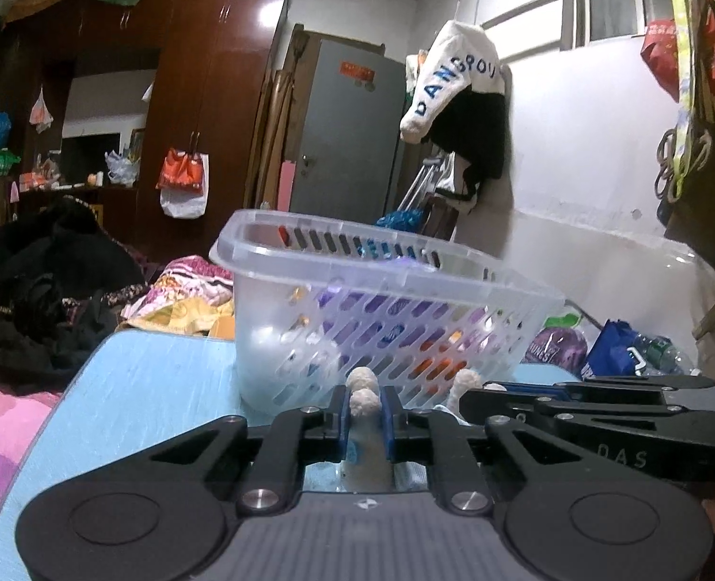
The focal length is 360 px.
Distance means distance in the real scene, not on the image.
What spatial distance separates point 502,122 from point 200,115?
184.9 cm

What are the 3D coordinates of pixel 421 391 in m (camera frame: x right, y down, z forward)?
(0.052, 0.082, 0.278)

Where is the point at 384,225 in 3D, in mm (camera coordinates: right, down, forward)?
(140, -338, 1813)

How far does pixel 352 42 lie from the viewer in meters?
2.486

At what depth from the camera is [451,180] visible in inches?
58.70

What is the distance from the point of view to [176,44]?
1.768 meters

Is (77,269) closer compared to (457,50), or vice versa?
(77,269)

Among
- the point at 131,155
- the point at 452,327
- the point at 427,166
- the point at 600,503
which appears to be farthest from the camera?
the point at 131,155

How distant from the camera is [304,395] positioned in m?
0.254

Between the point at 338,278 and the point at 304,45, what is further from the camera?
the point at 304,45

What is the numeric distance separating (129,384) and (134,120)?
9.869ft

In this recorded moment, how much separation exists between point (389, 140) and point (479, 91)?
4.876 ft

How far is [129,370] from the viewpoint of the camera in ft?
0.849

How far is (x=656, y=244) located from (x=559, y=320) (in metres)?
0.394

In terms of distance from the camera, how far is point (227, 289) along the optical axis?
1.152 m

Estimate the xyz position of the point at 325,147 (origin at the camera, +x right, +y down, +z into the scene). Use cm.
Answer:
(-24.6, -109.6, 255.8)

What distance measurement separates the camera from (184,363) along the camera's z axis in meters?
0.291

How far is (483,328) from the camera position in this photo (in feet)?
0.867

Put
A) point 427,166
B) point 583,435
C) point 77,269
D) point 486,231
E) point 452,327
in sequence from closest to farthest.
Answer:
point 583,435 < point 452,327 < point 77,269 < point 486,231 < point 427,166

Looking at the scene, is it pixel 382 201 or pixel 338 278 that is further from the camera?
pixel 382 201

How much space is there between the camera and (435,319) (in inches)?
9.80

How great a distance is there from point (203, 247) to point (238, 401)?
2.276 meters

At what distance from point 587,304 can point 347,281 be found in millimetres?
970
